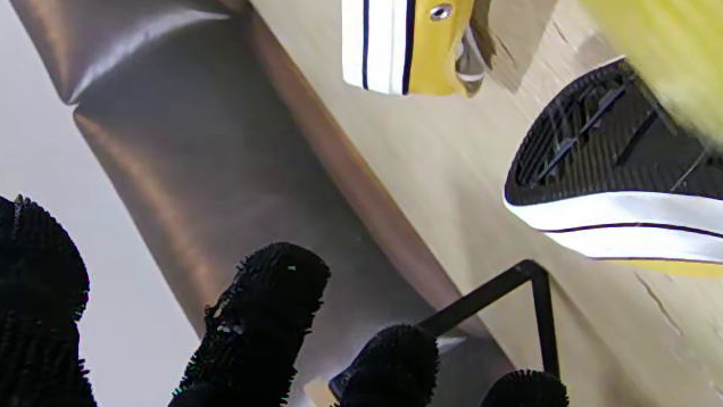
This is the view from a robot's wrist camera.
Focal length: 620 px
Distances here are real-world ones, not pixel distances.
### How much is the distance from the spot at column 691, row 39 to the spot at column 185, row 81? Answer in a sentence.
The direct distance between the spot at column 691, row 39 and the spot at column 185, row 81 works out to 23.3 inches.

### How much is the distance from the spot at column 2, row 102 to the spot at column 588, row 190? Reply in plain English.
Straight-line distance, the spot at column 2, row 102 to the spot at column 588, row 190: 24.1 inches.

### how about the spot at column 428, row 8, is it farther than 20 inches from the camera
no

### Compute the depth of the spot at column 2, row 102 in camera coordinates. Answer in a sentence.
The spot at column 2, row 102 lies at roughly 23.6 inches from the camera.

### Compute the norm of the vector from the spot at column 299, row 119 to the spot at column 428, row 8. Answer in a sentence.
The spot at column 299, row 119 and the spot at column 428, row 8 are 14.9 inches apart.

